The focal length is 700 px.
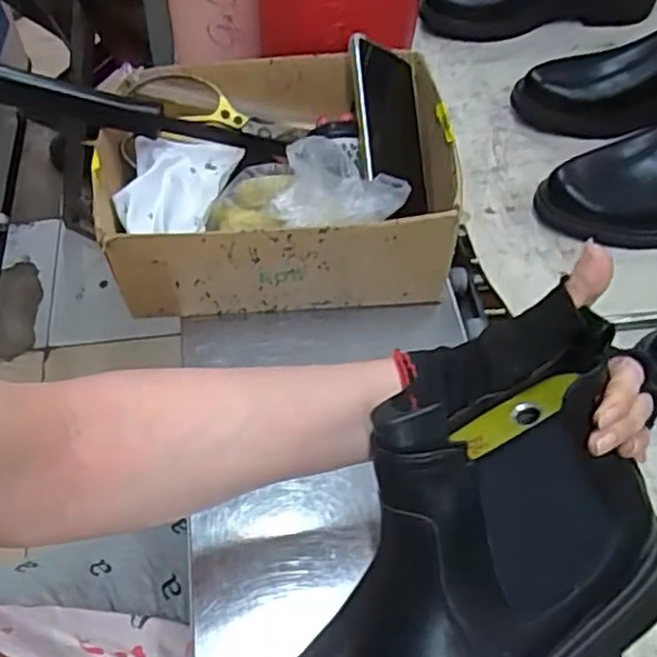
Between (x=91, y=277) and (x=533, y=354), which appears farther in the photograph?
(x=91, y=277)

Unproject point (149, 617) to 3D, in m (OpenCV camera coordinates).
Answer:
(-0.123, 0.199, 0.459)

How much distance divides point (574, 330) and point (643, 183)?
36.5 cm

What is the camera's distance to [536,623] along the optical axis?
1.167 ft

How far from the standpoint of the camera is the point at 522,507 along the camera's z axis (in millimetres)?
347

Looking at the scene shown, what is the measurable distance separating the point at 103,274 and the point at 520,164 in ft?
3.39

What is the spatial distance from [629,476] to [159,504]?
0.24 metres

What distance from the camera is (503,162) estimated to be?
72.6cm

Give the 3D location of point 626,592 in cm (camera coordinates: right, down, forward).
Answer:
(15.2, 13.7, 37.8)

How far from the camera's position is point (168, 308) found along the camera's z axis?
0.56 metres

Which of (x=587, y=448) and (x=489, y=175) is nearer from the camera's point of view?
(x=587, y=448)

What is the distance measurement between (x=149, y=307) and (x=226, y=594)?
23.7cm

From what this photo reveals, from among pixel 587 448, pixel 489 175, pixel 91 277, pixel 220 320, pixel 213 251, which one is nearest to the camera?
pixel 587 448

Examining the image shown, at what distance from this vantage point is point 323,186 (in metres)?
0.51

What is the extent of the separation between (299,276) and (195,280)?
8.1 cm

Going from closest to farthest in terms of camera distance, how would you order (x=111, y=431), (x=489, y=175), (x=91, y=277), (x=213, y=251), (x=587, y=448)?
1. (x=111, y=431)
2. (x=587, y=448)
3. (x=213, y=251)
4. (x=489, y=175)
5. (x=91, y=277)

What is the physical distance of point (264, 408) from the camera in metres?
0.35

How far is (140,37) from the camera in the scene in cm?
132.7

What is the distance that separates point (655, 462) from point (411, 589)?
0.28m

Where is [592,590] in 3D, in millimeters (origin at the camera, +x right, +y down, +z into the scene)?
(132, 133, 368)

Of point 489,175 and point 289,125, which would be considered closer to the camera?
point 289,125

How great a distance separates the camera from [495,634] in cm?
35.1

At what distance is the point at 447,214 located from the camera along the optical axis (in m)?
0.51
